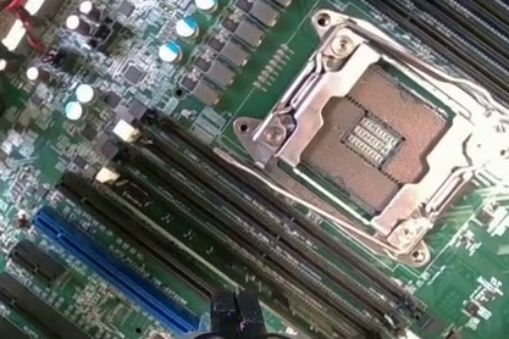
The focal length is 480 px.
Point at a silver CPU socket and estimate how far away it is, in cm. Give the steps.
Pixel: (380, 146)
Endpoints: (297, 75), (458, 194)
Size in pixels = sqrt((458 - 297)**2 + (194 - 75)**2) = 200 px
Actual size ~ 8.3 cm
Depth = focal length * actual size / size in pixels = 480 * 8.3 / 200 = 19.9 cm
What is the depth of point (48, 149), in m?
0.224
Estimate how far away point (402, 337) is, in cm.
19.5
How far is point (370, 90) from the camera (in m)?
0.200
